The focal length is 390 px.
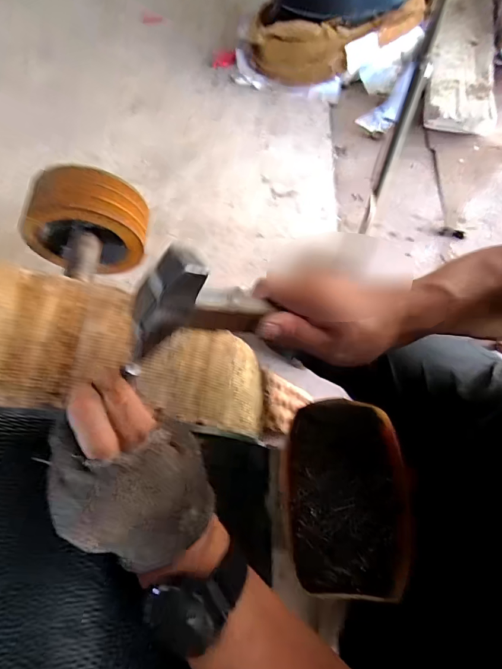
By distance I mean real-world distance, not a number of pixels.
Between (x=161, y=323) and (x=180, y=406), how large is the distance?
0.153 metres

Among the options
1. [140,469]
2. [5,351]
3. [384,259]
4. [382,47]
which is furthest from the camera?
[382,47]

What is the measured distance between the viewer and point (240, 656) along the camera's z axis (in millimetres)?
250

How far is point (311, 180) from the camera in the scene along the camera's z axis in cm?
120.2

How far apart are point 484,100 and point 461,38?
10.19 inches

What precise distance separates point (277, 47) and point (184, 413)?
54.94 inches

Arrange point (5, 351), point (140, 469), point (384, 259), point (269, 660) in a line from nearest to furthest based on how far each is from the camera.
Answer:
point (140, 469), point (269, 660), point (5, 351), point (384, 259)

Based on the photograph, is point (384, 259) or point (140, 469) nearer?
point (140, 469)

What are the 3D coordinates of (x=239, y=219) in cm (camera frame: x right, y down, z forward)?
(-3.6, -35.8, 120.6)

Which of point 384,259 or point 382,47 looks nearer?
point 384,259

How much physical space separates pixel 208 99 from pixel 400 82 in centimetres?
68.1

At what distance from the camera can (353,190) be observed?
45.34 inches

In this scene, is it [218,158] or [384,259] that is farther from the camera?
[218,158]

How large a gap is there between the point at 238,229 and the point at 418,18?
0.891 meters

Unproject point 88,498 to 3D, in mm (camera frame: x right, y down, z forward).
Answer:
(-87, 88, 214)

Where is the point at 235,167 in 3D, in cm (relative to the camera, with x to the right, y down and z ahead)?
(-4.8, -53.6, 123.5)

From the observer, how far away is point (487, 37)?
1.252m

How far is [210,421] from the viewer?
384 mm

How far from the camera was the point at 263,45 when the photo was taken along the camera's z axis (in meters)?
1.293

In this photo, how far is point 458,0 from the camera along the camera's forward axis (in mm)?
1218

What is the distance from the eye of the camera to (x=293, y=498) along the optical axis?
1.537ft

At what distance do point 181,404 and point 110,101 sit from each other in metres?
1.537

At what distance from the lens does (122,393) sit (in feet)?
0.799
